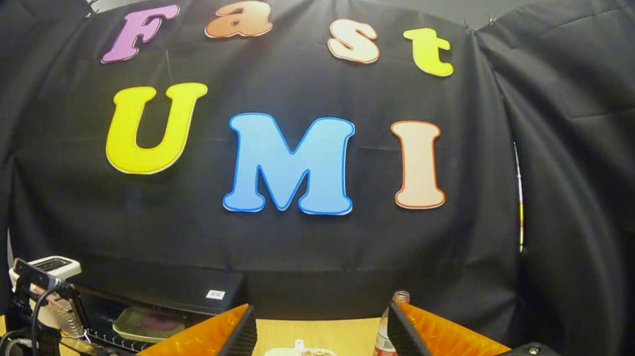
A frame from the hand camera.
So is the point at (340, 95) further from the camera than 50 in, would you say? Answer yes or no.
No
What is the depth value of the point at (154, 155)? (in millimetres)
594 mm
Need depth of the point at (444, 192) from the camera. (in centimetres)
70.4 cm
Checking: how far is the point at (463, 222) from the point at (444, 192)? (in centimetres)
12.5 cm
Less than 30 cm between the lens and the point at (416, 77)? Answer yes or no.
No
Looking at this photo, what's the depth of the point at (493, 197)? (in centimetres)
69.8 cm
